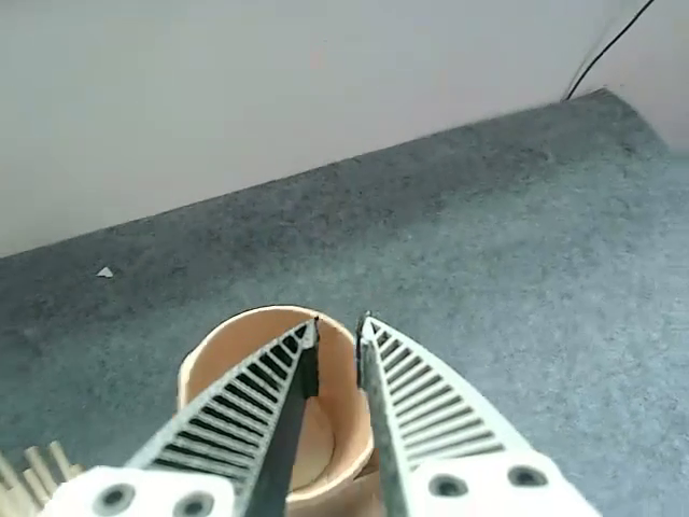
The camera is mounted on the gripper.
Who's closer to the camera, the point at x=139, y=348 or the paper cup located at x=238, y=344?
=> The paper cup located at x=238, y=344
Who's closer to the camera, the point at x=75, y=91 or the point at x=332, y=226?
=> The point at x=75, y=91
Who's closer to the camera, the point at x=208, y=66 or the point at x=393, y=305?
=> The point at x=208, y=66
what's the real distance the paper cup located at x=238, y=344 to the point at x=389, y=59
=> 0.333 m
